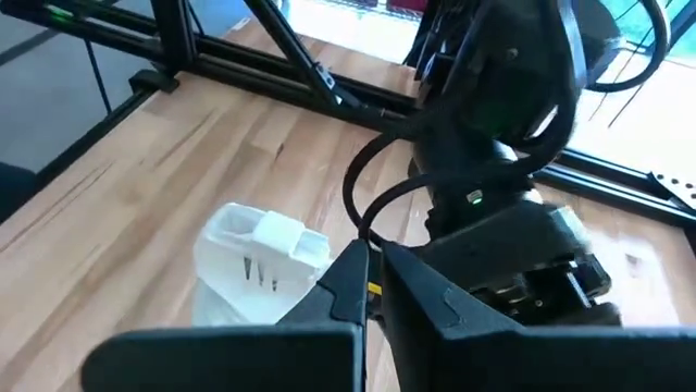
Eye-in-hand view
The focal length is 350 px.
How much extra depth does the spot at pixel (184, 266) have over the spot at pixel (492, 70)? Give it in cm. No need to be exact. Just the number. Answer: 15
What's the camera's distance to the spot at pixel (661, 129)? Give it in cm. No need to be exact. Just the number. Answer: 59
For this image, determine the depth of the spot at pixel (4, 170). Give it in cm. No need to be exact. Just the number. Answer: 36
Tell me which of the spot at pixel (355, 288) and the spot at pixel (613, 149) sits nearer to the lens. Answer: spot at pixel (355, 288)
Tell me the distance from the viewpoint to the spot at pixel (151, 72). Give it in cm. No need to be exact. Just the number. Answer: 47
how far is it the spot at pixel (492, 70) to the spot at pixel (4, 170)
Give it in cm. No need to be exact. Just the number. Answer: 47
Can you measure the spot at pixel (661, 129) to the spot at pixel (355, 288)? Give it in cm. No need to be exact. Just the number. Answer: 75
